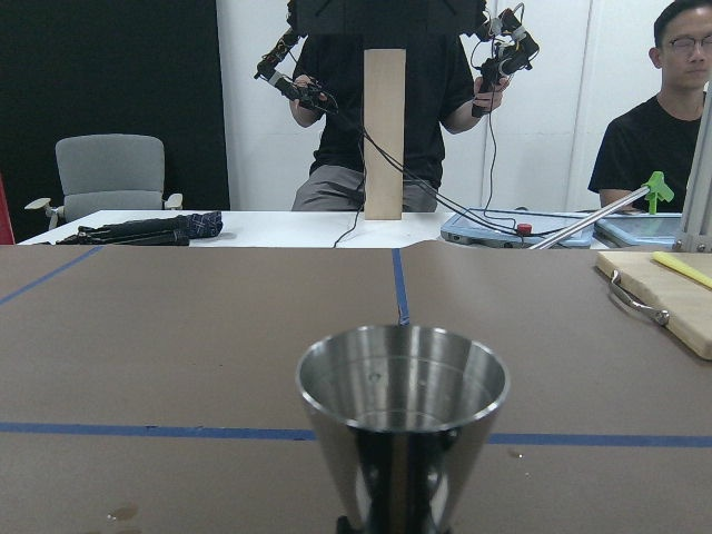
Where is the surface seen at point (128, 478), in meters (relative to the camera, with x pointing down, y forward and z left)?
(0.114, 0.282, 0.125)

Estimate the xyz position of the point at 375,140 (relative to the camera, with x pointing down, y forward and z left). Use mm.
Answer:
(-309, 1239, -45)

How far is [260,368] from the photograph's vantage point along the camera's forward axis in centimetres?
39.5

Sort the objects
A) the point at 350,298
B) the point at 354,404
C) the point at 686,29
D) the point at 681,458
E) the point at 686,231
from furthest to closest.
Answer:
the point at 686,29, the point at 686,231, the point at 350,298, the point at 681,458, the point at 354,404

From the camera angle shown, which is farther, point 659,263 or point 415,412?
point 659,263

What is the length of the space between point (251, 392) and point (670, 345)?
1.112 ft

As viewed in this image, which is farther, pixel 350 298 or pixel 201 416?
pixel 350 298

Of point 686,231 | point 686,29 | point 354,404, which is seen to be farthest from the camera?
point 686,29

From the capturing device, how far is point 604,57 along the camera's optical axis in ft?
7.779

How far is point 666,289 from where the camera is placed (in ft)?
1.623

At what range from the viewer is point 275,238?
3.729ft

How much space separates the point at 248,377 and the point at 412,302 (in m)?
0.197

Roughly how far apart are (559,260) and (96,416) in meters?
0.531

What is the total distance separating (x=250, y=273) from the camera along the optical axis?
23.83 inches

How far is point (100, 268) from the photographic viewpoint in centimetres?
62.0

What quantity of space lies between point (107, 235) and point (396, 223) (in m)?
0.638

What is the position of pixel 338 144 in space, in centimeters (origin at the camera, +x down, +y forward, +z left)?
(-39.0, 160.4, 5.6)

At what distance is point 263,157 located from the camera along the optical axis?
8.275ft

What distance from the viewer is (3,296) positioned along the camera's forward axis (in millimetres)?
539

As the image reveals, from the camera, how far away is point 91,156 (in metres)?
2.233

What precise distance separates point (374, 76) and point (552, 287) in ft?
2.655

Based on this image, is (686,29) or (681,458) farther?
(686,29)

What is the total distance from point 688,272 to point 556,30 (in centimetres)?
218.9
